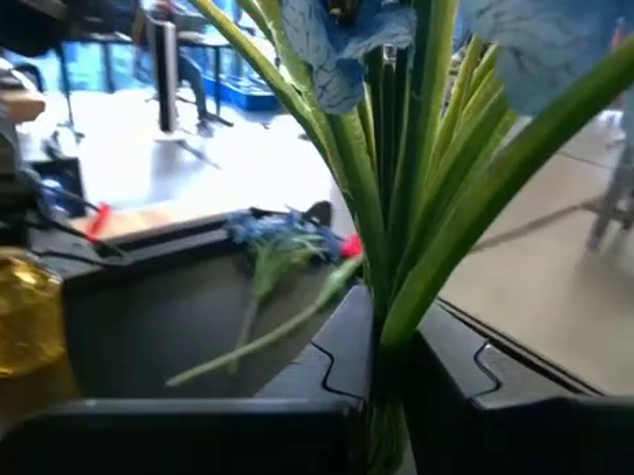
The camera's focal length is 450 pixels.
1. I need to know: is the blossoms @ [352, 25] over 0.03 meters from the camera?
yes
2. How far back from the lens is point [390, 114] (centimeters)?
8.7 centimeters
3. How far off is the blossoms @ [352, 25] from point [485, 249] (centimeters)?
261.3 centimeters
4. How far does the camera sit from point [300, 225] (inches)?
25.8 inches
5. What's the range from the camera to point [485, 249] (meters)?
2.502 meters
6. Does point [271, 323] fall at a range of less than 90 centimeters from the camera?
yes
